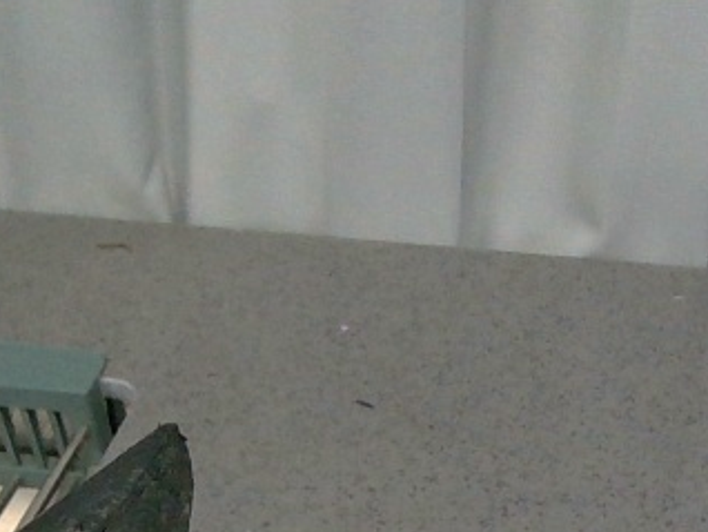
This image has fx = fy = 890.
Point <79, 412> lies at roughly 523 millimeters from the camera.
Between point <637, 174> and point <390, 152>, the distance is 171 millimeters.
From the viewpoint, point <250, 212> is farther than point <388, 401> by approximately 159 millimeters.
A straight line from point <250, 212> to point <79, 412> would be 210 millimeters long.
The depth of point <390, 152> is 618 millimeters.
